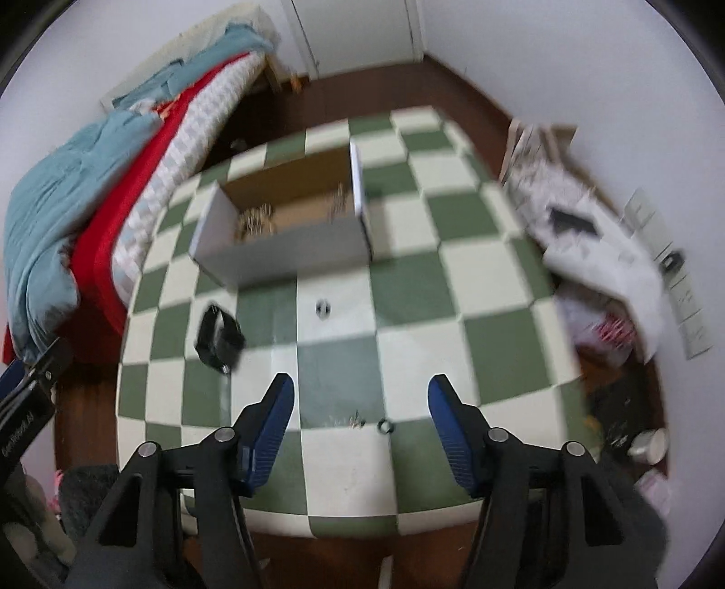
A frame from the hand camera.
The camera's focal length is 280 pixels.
[INFO] measured depth of the phone seen at x=571, y=222 (mm): 499
[INFO] depth at the white cardboard box seen at x=281, y=253 (mm): 250
[INFO] pixel x=369, y=146 depth (mm): 362
[INFO] pixel x=291, y=332 distance from lens (mm): 260
[INFO] the green-and-cream checkered table seen at x=408, y=290 z-depth (mm): 255
[INFO] pixel x=526, y=220 depth (from camera) (mm): 584
